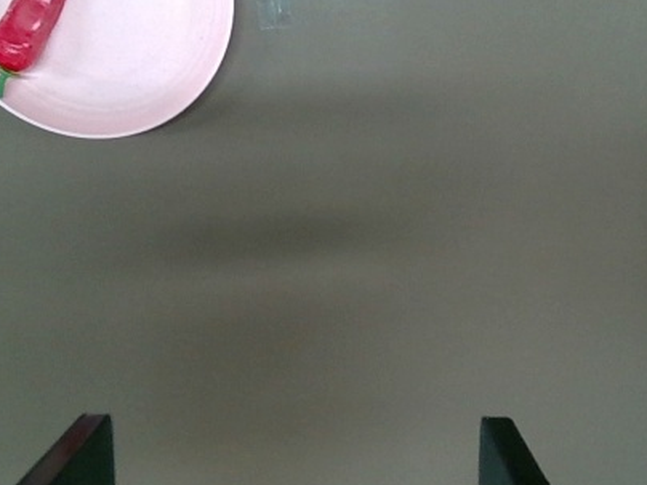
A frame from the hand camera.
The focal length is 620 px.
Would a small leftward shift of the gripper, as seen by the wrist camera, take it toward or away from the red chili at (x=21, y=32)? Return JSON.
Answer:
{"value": "toward"}
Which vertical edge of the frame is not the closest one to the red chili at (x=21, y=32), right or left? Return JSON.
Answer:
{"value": "right"}
